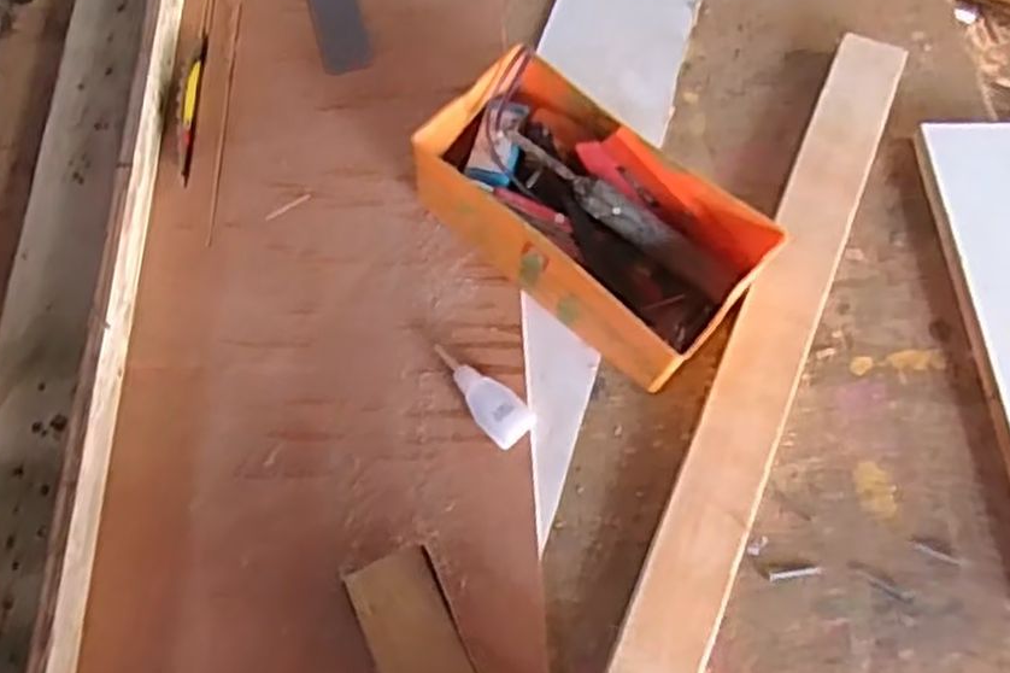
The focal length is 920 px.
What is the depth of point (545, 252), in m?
0.622
